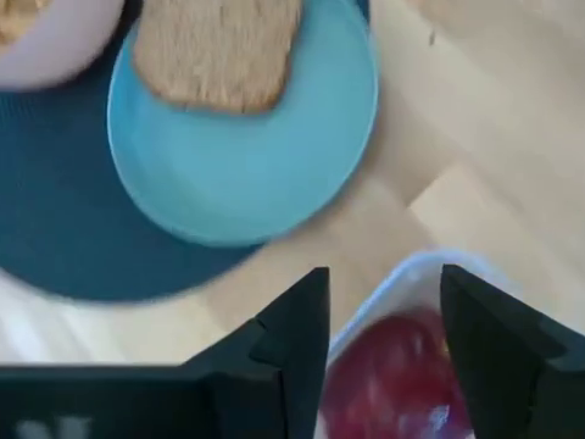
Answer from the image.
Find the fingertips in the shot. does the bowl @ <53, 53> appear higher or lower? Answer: In the shot, the bowl @ <53, 53> appears higher than the fingertips.
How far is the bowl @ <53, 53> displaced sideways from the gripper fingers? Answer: It comes to 19.2 centimeters to the left.
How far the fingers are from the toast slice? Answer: 22.0 centimeters, roughly.
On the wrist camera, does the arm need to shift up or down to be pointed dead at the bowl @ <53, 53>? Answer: Up, toward the bowl @ <53, 53>.
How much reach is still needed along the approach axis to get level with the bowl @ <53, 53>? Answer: Still 16.9 centimeters.
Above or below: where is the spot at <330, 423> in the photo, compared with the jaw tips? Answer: The spot at <330, 423> appears below the jaw tips in the photo.
